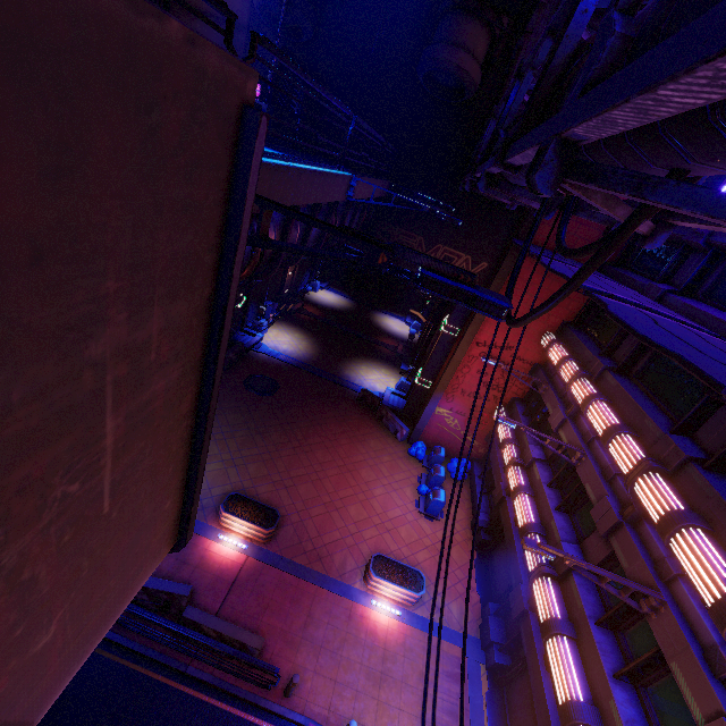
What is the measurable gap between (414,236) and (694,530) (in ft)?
52.2

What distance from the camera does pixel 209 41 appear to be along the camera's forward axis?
40.2 inches

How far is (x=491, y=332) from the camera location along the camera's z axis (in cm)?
1845

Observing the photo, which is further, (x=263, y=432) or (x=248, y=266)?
(x=263, y=432)

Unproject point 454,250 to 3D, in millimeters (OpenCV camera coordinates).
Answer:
(4772, -5898, 18969)

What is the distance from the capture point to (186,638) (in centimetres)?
1012

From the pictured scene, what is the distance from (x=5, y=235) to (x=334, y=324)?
3250 centimetres

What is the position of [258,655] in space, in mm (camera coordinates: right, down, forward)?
(-3040, 8462, 10516)

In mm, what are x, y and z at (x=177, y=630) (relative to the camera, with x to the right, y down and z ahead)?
(-5046, 7267, 9875)

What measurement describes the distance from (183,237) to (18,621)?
141 centimetres

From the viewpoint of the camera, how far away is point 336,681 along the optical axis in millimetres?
11117

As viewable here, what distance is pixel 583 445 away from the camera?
12703 millimetres

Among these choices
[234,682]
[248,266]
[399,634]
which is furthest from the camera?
[399,634]

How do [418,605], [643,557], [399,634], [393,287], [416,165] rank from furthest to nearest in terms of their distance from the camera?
[393,287]
[416,165]
[418,605]
[399,634]
[643,557]

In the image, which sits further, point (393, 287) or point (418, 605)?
point (393, 287)

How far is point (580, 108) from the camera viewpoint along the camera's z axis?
7.05 feet

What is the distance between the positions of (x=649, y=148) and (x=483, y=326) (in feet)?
53.4

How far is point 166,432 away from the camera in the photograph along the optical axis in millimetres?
1703

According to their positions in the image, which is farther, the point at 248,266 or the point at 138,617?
the point at 138,617

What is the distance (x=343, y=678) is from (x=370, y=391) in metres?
15.0

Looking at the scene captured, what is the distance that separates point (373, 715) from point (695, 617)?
895 centimetres

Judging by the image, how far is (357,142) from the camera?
1797cm

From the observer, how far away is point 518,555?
45.1 feet
